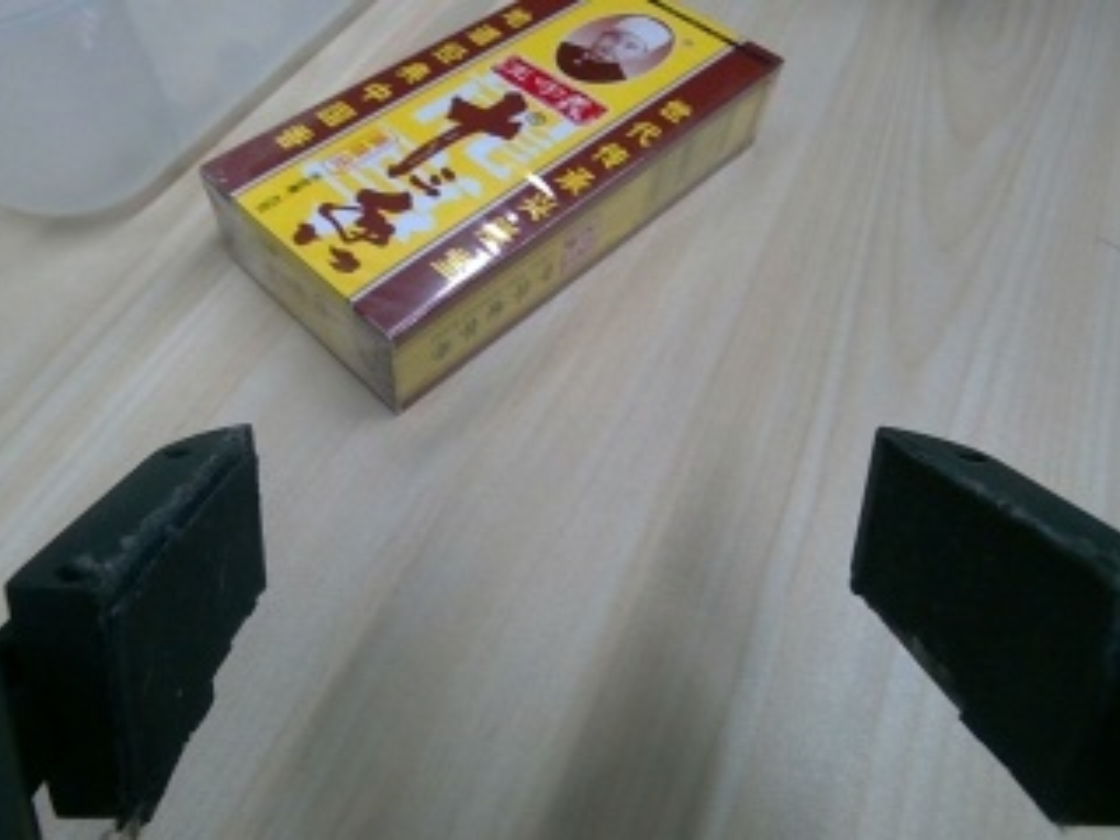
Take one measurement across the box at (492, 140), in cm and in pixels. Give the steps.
Physical span ≈ 6.2 cm
Endpoints: (423, 50), (587, 264)
Span in pixels = √((587 - 423)² + (264 - 50)²) = 270 px
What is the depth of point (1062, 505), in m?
0.07
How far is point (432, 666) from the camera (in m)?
0.12
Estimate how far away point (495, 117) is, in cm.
15.9
